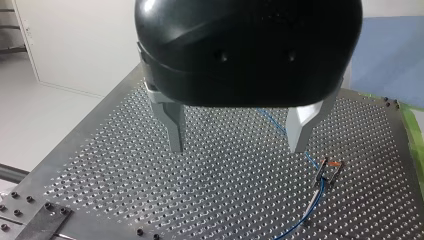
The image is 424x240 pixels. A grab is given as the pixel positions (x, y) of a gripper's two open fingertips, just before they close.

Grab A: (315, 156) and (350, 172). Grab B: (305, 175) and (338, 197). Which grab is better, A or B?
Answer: B

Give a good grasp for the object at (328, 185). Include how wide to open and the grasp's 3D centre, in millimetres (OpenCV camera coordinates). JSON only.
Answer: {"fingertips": [[308, 181], [334, 194]], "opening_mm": 57, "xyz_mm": [223, 123, 641]}

